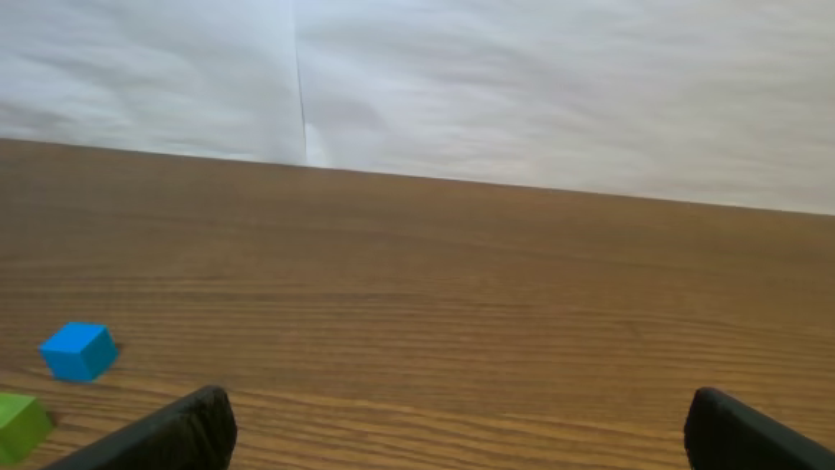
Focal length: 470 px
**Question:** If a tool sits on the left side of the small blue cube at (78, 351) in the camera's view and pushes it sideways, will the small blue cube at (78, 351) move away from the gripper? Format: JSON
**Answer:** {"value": "no"}

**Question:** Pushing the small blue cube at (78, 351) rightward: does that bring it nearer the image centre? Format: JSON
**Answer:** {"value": "yes"}

